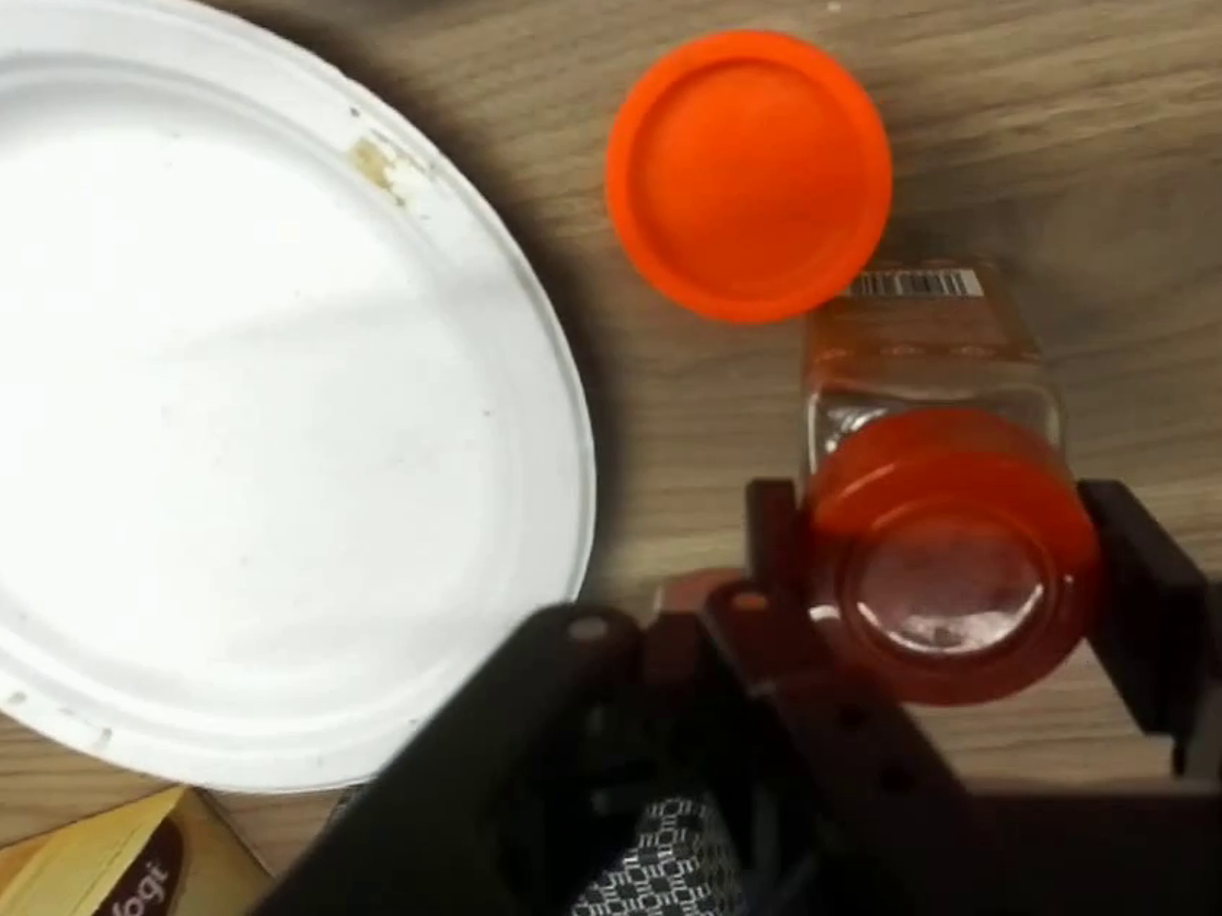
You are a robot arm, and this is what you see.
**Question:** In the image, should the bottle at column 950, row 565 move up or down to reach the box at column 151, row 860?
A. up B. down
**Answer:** B

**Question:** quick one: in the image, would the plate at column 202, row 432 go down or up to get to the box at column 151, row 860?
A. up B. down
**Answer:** B

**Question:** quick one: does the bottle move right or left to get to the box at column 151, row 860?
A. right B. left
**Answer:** B

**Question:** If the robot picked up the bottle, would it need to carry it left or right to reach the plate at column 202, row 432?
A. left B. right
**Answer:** A

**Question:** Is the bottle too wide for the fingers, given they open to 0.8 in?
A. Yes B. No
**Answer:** A

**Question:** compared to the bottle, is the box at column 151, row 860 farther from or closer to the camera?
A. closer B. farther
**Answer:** B

